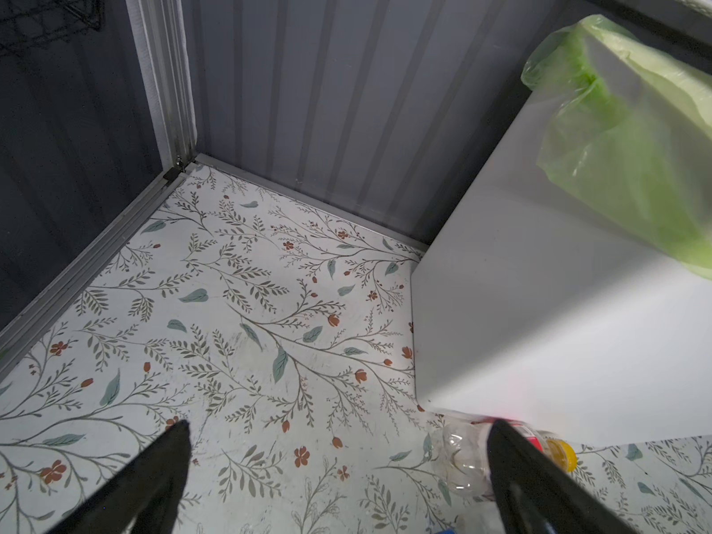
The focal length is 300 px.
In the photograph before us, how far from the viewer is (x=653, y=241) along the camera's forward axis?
6.12 inches

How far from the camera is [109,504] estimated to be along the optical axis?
0.200ft

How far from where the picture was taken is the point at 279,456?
293 mm

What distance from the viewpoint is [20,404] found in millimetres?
250

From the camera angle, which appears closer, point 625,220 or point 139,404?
point 625,220

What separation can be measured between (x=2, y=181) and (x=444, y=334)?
46.2 cm

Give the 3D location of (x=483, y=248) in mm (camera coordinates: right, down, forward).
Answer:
(123, -17, 300)

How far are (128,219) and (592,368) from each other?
569 mm

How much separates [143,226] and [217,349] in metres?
0.197

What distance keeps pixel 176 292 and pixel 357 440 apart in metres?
0.264

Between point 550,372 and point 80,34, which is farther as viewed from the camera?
point 80,34

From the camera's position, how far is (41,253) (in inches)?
12.91

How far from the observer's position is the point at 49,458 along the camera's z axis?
238mm

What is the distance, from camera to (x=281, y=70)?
1.318 feet

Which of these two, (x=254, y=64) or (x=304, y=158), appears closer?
(x=254, y=64)

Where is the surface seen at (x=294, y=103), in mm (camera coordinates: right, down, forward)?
(-90, -222, 430)

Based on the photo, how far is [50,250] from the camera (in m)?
0.338
